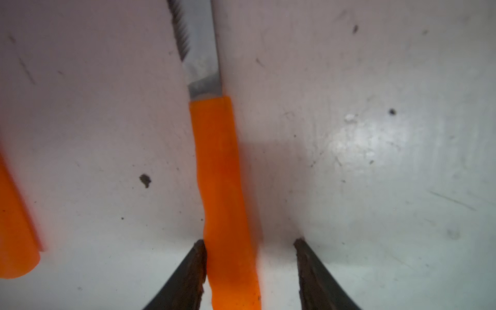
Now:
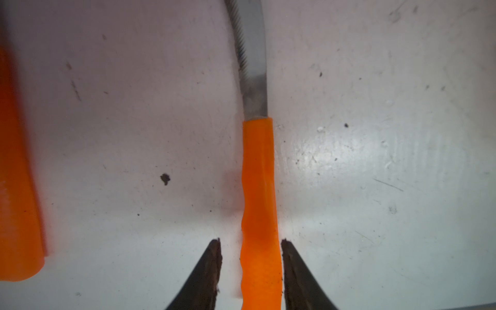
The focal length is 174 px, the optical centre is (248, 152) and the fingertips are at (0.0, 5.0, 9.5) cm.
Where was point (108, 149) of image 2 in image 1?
[77, 144]
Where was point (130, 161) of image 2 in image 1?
[103, 158]
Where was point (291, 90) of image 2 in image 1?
[305, 57]
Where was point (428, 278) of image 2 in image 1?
out of view
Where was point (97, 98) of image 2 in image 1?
[52, 79]
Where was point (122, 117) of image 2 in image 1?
[85, 105]
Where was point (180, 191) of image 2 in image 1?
[165, 195]
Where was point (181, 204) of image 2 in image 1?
[167, 210]
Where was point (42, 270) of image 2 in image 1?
[39, 265]
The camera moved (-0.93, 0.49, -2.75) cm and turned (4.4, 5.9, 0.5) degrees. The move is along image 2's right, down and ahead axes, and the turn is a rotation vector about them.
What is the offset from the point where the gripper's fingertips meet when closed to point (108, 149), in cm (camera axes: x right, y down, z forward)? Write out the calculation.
Same point in image 1: (77, 144)
Lens distortion: small
With the camera's turn undone = (77, 144) rotated by (-4.4, -5.9, -0.5) degrees = (38, 159)
Parallax in x = 38 - 108 = -70 px
Pixels from centre = 38 - 248 = -210 px
Depth = (focal length * move right - pixels from centre * move ahead) / parallax = (174 * (-0.93) - (-210) * (-2.75)) / (-70) = (-161.82 - 577.5) / (-70) = -739.32 / (-70) = 10.6 cm
Right of the camera = (x - centre x) * depth / focal length = (108 - 248) * 10.6 / 174 = -8.5 cm
Down from the camera = (y - centre y) * depth / focal length = (149 - 152) * 10.6 / 174 = -0.2 cm
Offset = (right, down, depth) - fingertips = (-8.5, -0.2, 10.6) - (0.0, 5.0, 9.5) = (-8.5, -5.2, 1.1) cm
Between the fingers? no
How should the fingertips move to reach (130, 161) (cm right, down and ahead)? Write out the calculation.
Same point in image 1: (103, 158)
Lens distortion: small
With the camera's turn undone = (103, 158) rotated by (-4.4, -5.9, -0.5) degrees = (69, 174)
Parallax in x = 69 - 130 = -61 px
Pixels from centre = 69 - 248 = -179 px
Depth = (focal length * move right - pixels from centre * move ahead) / parallax = (174 * (-0.93) - (-179) * (-2.75)) / (-61) = (-161.82 - 492.25) / (-61) = -654.07 / (-61) = 10.7 cm
Right of the camera = (x - centre x) * depth / focal length = (130 - 248) * 10.7 / 174 = -7.3 cm
Down from the camera = (y - centre y) * depth / focal length = (161 - 152) * 10.7 / 174 = 0.6 cm
Offset = (right, down, depth) - fingertips = (-7.3, 0.6, 10.7) - (0.0, 5.0, 9.5) = (-7.3, -4.4, 1.2) cm
Between the fingers? no
